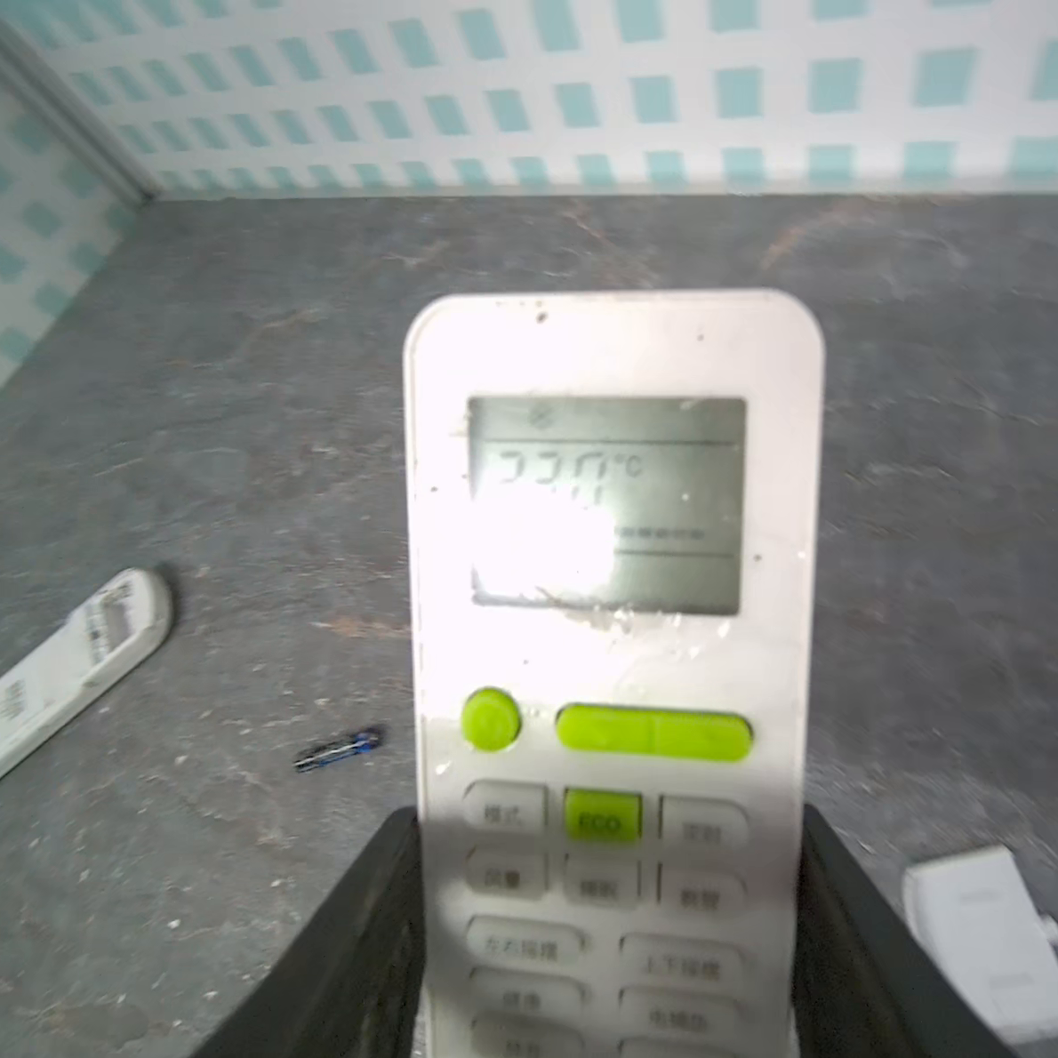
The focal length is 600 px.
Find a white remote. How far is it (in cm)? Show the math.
Pixel: (616, 420)
Opposite edges: (415, 678), (807, 678)
Size in pixels = 807 − 415 = 392 px
Physical size ≈ 5.5 cm
Depth = focal length × physical size / size in pixels = 600 × 5.5 / 392 = 8.4 cm
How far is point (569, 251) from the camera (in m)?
0.427
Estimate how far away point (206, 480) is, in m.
0.430
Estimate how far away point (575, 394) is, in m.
0.080
